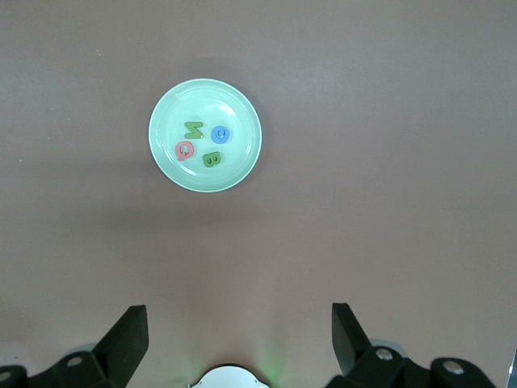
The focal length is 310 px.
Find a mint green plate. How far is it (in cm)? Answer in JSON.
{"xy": [205, 132], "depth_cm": 57.0}
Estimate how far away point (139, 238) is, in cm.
61.7
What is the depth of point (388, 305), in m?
0.680
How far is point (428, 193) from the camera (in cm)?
62.0
